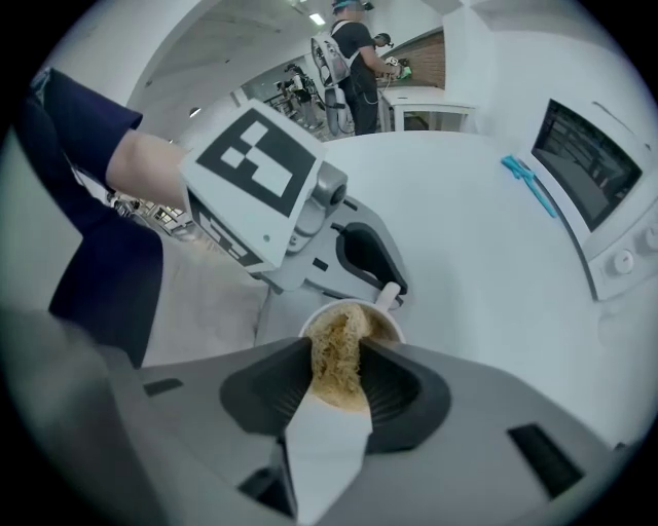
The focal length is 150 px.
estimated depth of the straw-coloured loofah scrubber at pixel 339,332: 4.2 in.
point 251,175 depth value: 2.5 in.
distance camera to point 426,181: 10.9 in.
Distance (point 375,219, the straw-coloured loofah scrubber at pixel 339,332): 4.4 in.
